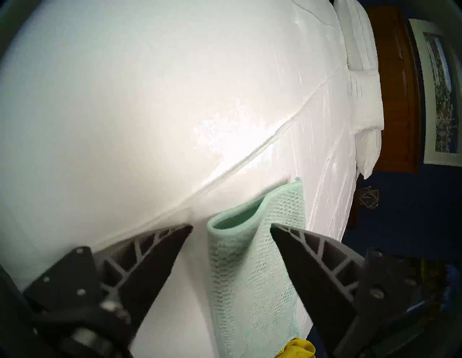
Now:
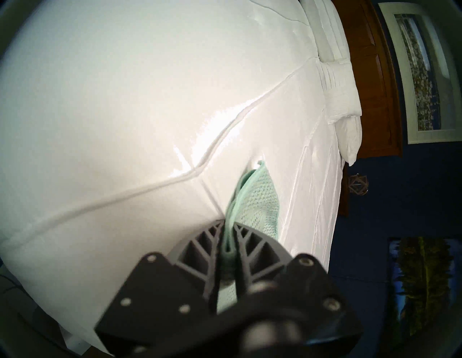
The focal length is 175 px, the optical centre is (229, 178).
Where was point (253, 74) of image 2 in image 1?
[293, 84]
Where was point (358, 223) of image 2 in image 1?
[364, 236]
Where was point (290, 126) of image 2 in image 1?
[318, 138]
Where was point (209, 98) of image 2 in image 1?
[253, 113]
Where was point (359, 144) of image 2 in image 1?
[376, 158]
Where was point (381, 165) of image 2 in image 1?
[394, 181]
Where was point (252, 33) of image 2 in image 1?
[294, 39]
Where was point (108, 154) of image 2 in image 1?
[151, 180]
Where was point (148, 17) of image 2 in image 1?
[200, 13]
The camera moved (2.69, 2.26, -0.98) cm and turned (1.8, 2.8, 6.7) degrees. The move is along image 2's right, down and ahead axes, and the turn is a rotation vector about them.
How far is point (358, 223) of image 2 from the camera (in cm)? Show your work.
Same point in image 1: (364, 236)
Lens distortion: too large to triangulate
Depth by eye ≈ 171.6 cm
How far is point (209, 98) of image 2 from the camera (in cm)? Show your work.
Same point in image 1: (253, 113)
Lens distortion: small
Without the rotation = (253, 113) rotated by (-1.8, -2.8, -6.7) degrees = (237, 118)
Parallax in x = 237 - 209 = 28 px
Pixels from centre = 237 - 229 = 8 px
Depth = (focal length * move right - pixels from centre * move ahead) / parallax = (175 * 2.69 - 8 * (-0.98)) / 28 = (470.75 - (-7.84)) / 28 = 478.59 / 28 = 17.1 cm
